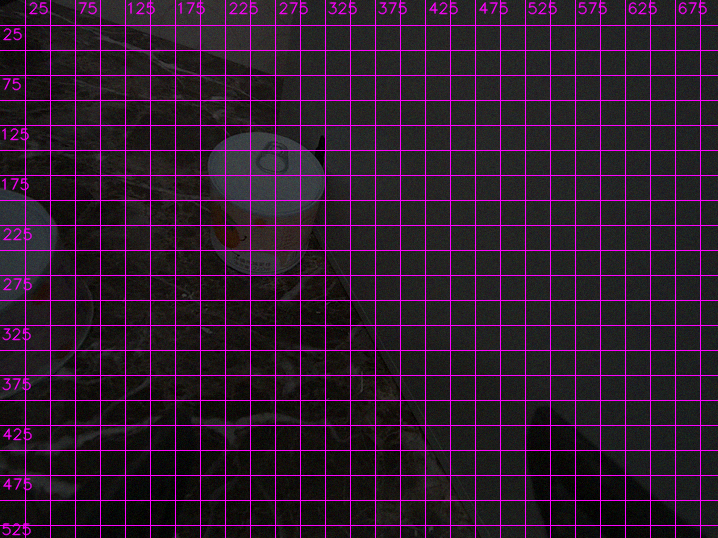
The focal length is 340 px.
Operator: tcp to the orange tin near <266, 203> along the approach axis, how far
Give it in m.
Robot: Looks like 0.134 m.
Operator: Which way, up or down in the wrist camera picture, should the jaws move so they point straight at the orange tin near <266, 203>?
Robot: Up, in the image.
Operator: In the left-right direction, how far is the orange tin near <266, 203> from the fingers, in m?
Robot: That's 0.054 m left.
